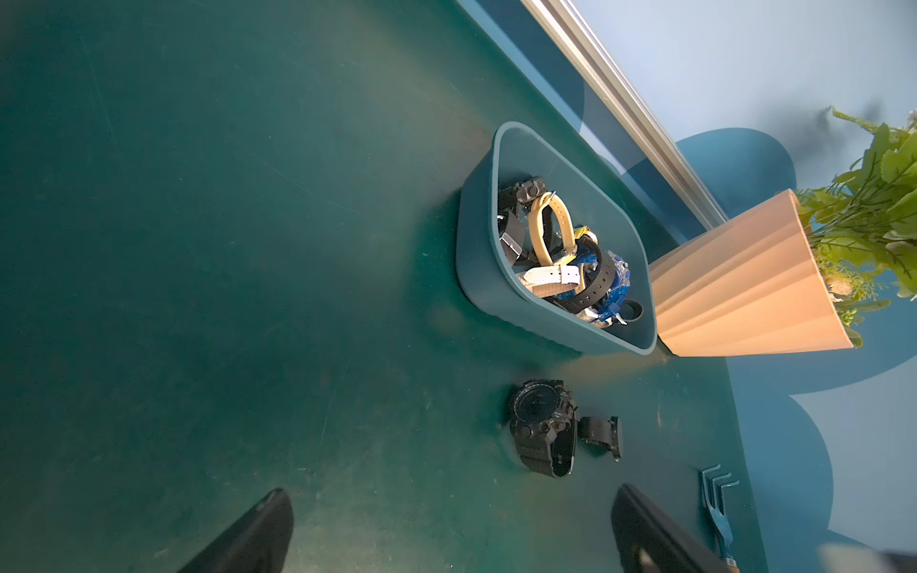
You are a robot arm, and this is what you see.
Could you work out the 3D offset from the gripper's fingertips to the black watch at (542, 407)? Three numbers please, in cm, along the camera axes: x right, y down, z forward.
(6.9, 2.8, 15.6)
